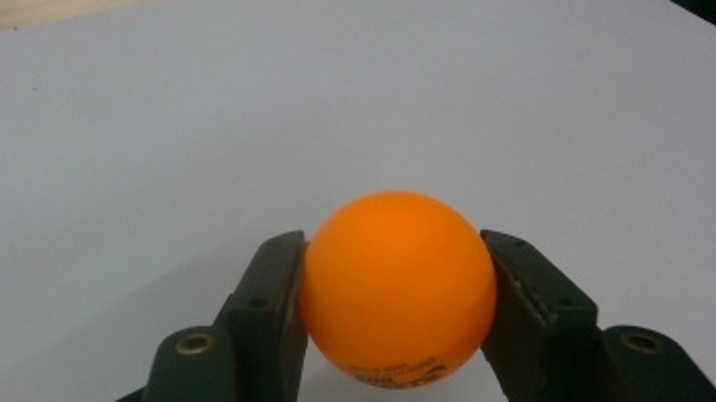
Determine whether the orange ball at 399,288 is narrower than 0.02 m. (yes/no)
No.
